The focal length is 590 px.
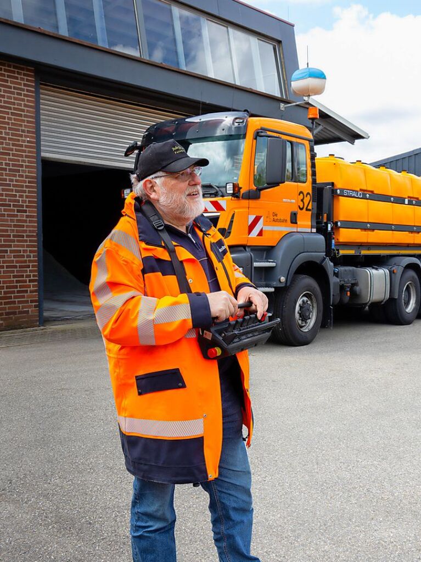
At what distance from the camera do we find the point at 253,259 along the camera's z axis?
25.0 feet

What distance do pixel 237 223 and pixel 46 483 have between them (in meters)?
4.47

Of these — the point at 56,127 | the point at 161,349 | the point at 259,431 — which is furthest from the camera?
the point at 56,127

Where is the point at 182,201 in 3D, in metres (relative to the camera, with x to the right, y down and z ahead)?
(-0.11, -0.32, 2.37)

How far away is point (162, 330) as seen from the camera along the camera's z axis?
208cm

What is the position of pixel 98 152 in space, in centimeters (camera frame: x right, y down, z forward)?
(-212, -242, 1120)

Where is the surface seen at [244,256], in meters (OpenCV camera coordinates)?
(0.43, -0.30, 7.46)

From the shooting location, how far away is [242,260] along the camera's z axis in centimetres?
743

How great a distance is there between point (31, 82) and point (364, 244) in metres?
6.09

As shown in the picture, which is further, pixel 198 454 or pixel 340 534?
pixel 340 534

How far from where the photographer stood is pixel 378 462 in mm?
4004

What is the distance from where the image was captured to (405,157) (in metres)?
19.4

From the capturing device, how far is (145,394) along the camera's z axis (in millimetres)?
2133

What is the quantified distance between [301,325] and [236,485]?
620 centimetres

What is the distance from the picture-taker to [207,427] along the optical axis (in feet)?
7.22

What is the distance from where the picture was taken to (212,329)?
7.14 ft

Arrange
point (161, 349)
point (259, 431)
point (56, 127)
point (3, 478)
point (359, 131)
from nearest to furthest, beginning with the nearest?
1. point (161, 349)
2. point (3, 478)
3. point (259, 431)
4. point (56, 127)
5. point (359, 131)

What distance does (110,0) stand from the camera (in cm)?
1093

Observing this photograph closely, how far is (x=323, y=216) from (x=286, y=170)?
4.51 feet

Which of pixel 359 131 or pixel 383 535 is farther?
pixel 359 131

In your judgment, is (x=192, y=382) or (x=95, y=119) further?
(x=95, y=119)

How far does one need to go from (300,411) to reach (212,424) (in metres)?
3.13

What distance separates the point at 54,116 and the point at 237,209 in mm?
4739
